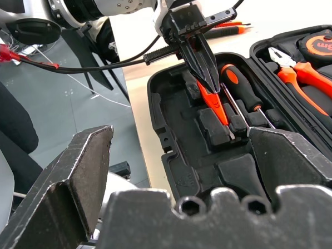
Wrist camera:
Operator: Please report the distance between the lens and the slim orange tester screwdriver seen at (215, 104). A rough figure will do.
Robot: 261 mm.
Operator: What's the range from the camera to point (39, 23)? A rough figure will do.
Robot: 284 mm.
Operator: From this vantage point, how far off is point (214, 35)? A rough figure will do.
Robot: 392 mm.
Operator: How much distance lies between the slim orange tester screwdriver seen at (215, 104) and point (79, 134), point to point? A rough figure will do.
Robot: 204 mm.
Operator: Is point (95, 210) or point (242, 146) the nearer one?
Robot: Point (95, 210).
Operator: Please verify whether the lens is less than 1000 mm from point (149, 34). Reply YES or NO.
Robot: YES.
Operator: I'm checking: point (90, 206) further than 100 mm from the camera? Reply YES or NO.
Robot: NO.
